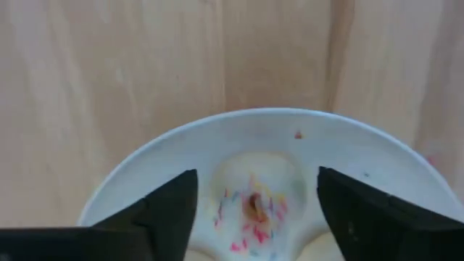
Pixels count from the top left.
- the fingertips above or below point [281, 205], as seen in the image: above
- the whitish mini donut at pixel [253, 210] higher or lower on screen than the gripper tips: lower
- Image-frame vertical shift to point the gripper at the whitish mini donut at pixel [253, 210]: down
